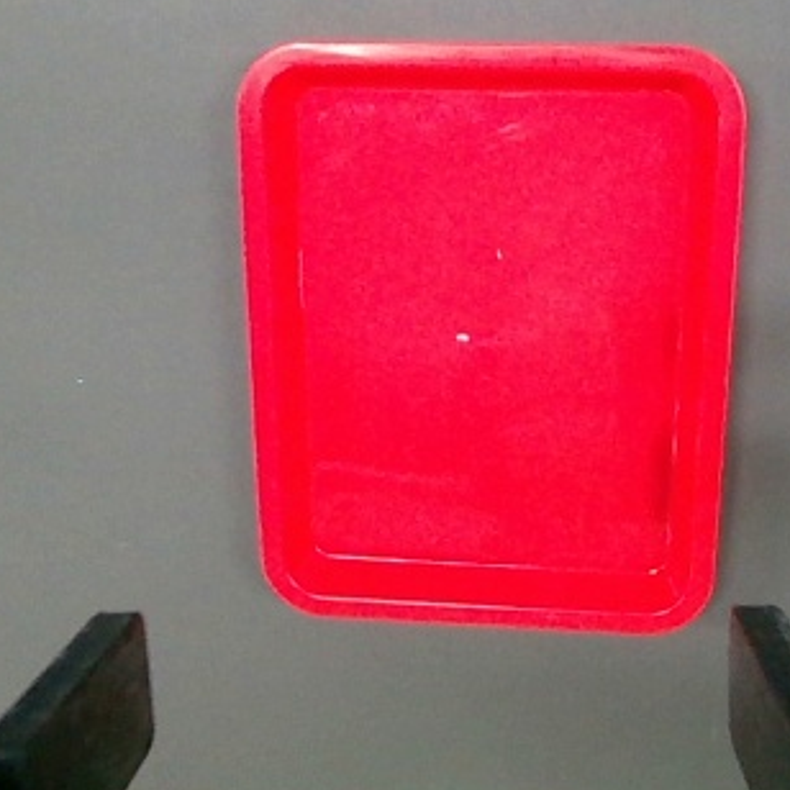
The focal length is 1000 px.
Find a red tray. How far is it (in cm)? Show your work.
Location: (493, 224)
Endpoints: (480, 621), (494, 44)
Size in the image = sqrt((494 - 480)^2 + (621 - 44)^2) = 577 px
Physical size ≈ 33.4 cm
Depth = focal length * physical size / size in the image = 1000 * 33.4 / 577 = 57.9 cm
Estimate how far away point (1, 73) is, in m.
0.560
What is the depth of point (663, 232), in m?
0.550
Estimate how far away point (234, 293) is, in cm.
58.0
